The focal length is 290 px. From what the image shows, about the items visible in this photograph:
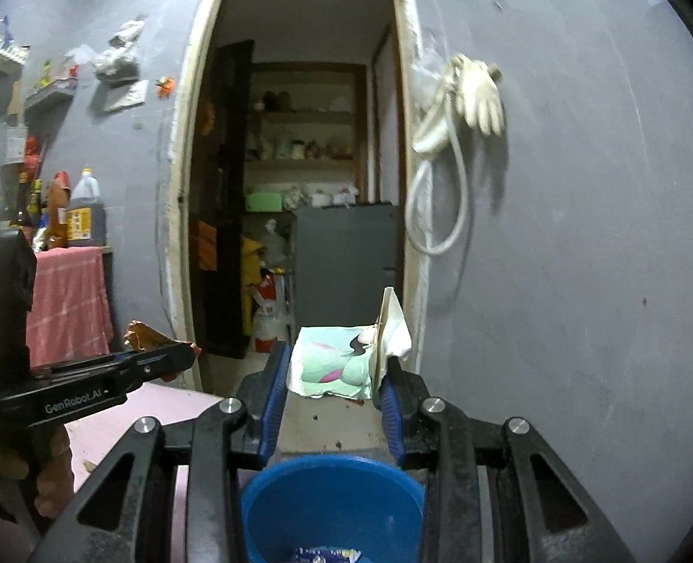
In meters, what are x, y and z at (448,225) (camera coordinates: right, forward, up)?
(0.295, 0.790, 0.161)

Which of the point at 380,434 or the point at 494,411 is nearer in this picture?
the point at 494,411

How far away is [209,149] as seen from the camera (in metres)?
1.31

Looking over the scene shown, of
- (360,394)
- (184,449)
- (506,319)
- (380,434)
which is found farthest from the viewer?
(380,434)

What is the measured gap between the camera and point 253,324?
172.4 centimetres

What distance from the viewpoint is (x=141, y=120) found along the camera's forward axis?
0.62m

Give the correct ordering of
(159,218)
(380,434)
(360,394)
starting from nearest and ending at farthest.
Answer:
1. (360,394)
2. (159,218)
3. (380,434)

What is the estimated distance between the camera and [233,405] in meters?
0.08

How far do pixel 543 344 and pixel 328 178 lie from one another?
1840mm

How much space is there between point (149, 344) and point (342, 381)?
14.0 cm

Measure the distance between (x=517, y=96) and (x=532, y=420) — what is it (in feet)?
2.26

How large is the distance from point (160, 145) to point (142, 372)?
2.681 feet

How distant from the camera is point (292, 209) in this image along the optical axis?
6.027ft

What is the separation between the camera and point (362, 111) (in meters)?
1.85

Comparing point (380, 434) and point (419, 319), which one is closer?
point (419, 319)

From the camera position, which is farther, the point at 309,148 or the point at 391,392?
the point at 309,148

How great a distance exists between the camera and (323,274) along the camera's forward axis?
1159 mm

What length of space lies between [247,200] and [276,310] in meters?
0.75

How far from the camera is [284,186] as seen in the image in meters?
1.96

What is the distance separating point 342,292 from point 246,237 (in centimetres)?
86.9

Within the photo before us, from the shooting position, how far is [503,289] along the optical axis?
60.2 cm

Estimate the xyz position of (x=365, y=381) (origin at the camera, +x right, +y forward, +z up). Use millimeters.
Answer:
(8, 110, -39)

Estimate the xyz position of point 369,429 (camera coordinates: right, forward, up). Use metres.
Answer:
(0.098, 1.059, -0.594)
